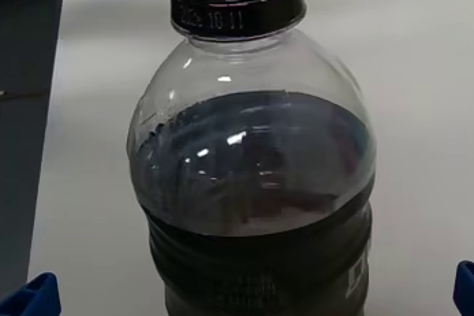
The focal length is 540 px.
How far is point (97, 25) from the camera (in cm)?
57.0
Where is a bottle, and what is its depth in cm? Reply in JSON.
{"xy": [258, 209], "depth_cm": 12.4}
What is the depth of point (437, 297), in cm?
24.9
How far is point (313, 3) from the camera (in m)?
0.567
